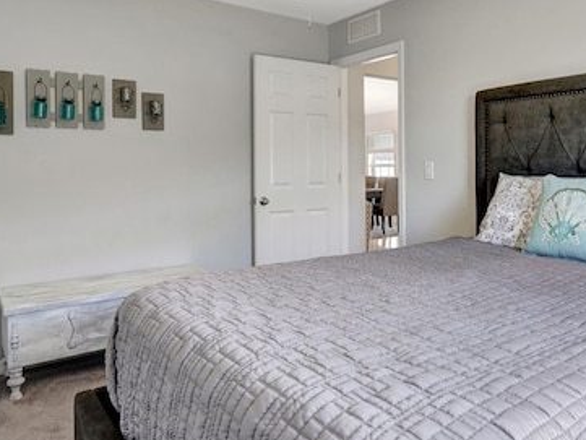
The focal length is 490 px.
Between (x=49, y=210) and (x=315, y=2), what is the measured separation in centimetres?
235

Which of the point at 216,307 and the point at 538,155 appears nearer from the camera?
the point at 216,307

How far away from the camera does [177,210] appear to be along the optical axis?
3.80m

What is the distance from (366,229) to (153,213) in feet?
6.41

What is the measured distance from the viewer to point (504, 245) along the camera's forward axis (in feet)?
7.70

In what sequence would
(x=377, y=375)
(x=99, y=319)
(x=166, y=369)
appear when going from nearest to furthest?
1. (x=377, y=375)
2. (x=166, y=369)
3. (x=99, y=319)

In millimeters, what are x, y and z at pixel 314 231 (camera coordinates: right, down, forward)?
(203, 91, 4279)

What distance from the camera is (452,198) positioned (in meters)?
3.24

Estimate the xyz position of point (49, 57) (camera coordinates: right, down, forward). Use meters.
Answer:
(-1.50, -1.03, 3.32)

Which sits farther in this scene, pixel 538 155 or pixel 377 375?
pixel 538 155

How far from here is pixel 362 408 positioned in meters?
0.80

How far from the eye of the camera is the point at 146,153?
12.0 ft

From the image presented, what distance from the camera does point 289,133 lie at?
4.10 meters

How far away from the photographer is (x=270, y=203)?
13.3 ft

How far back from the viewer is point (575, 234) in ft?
6.24

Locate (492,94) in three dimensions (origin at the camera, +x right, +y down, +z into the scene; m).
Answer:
(1.22, -0.76, 2.81)

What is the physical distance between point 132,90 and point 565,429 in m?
3.44

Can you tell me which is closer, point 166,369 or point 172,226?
point 166,369

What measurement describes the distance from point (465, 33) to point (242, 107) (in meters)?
1.82

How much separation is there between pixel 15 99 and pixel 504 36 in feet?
9.85

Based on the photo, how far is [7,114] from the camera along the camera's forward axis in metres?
3.21

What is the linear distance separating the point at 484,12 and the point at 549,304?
227 centimetres

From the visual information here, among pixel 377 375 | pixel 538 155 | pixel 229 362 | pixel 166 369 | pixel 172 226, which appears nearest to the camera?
pixel 377 375
